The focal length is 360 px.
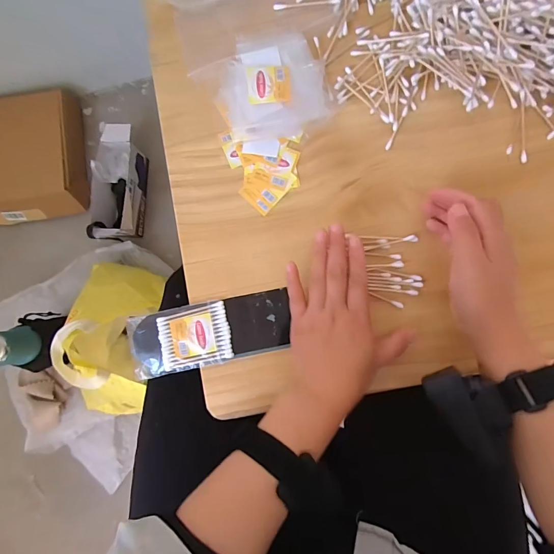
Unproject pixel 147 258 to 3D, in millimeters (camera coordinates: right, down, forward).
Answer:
(-329, -46, 914)

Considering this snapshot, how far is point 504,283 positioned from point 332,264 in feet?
0.447

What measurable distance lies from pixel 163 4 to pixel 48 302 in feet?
2.614

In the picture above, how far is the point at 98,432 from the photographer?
0.890 metres

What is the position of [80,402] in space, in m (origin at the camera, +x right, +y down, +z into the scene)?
(-0.476, 0.303, 0.870)

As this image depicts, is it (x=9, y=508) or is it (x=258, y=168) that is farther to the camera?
(x=9, y=508)

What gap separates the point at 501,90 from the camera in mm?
362

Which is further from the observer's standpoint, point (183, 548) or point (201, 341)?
point (201, 341)

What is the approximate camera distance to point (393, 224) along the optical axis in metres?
0.368

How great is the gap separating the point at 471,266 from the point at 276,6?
348 millimetres

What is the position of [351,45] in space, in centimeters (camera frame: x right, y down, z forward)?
(8.1, -25.0, 38.9)

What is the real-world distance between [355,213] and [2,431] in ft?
3.813

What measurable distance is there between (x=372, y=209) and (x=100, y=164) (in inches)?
29.81

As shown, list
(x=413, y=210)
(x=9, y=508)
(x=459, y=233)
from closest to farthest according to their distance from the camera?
1. (x=459, y=233)
2. (x=413, y=210)
3. (x=9, y=508)

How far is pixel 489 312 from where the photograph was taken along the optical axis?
277 mm

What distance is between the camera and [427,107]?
1.241 ft

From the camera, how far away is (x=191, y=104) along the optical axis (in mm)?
401

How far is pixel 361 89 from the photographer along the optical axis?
380 millimetres

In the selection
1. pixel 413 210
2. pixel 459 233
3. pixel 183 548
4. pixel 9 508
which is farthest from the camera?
pixel 9 508

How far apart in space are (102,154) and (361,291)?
0.831 meters

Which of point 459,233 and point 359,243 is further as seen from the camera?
point 359,243

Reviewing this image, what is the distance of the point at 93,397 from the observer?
0.809 metres

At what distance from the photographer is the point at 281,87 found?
1.224 ft
